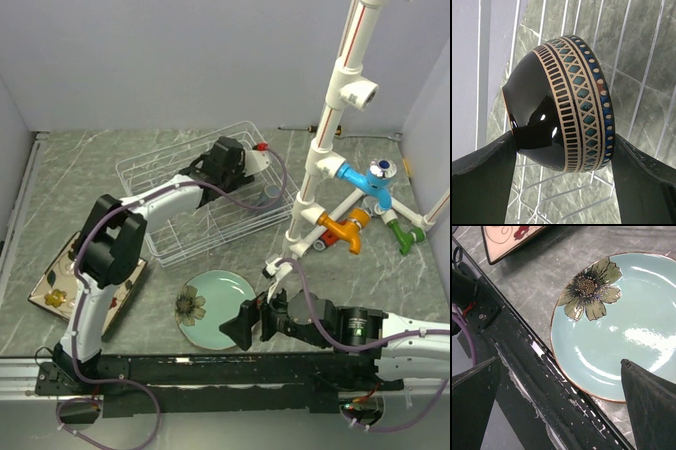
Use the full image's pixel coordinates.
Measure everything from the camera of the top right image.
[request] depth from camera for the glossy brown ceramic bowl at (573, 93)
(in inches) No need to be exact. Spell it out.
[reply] five inches
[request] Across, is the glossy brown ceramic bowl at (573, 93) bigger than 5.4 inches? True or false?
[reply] false
